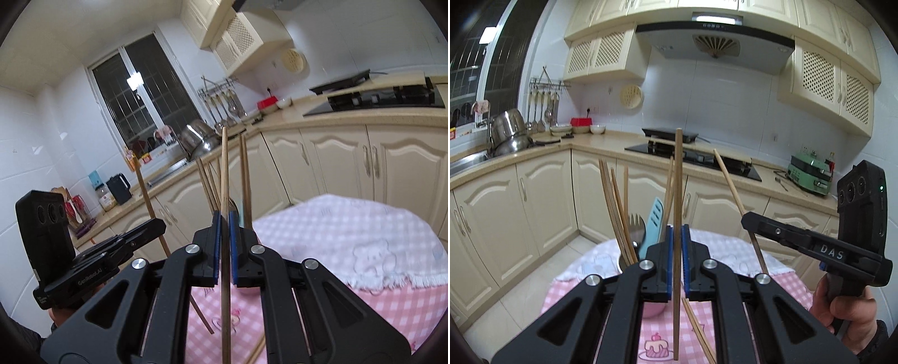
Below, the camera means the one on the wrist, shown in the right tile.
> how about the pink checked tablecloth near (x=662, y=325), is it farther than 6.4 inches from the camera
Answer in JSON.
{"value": true}
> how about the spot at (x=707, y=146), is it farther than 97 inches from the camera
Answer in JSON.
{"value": false}
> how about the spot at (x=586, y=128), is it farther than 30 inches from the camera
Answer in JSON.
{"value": true}
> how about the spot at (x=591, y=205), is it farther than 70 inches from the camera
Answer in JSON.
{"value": false}
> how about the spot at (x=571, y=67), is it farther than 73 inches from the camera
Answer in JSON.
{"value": false}
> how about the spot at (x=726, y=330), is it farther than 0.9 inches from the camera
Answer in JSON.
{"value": true}
